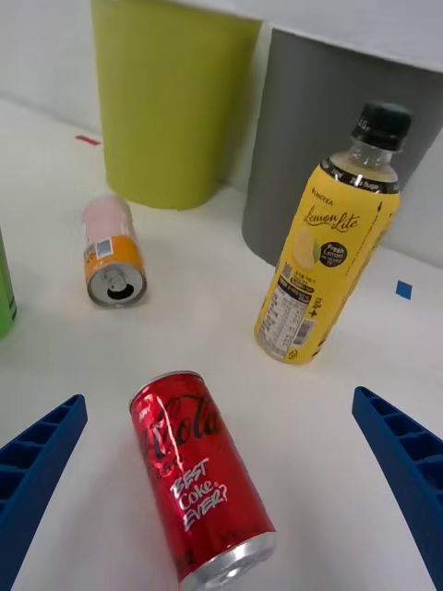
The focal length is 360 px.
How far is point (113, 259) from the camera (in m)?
0.307
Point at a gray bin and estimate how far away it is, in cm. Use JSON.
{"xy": [323, 138], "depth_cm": 33.8}
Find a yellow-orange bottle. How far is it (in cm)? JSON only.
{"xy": [327, 252], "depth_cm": 24.9}
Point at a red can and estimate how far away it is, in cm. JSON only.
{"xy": [200, 473], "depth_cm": 18.2}
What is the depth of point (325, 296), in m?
0.271
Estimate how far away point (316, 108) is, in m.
0.326
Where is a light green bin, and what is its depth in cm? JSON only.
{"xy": [165, 96], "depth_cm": 40.9}
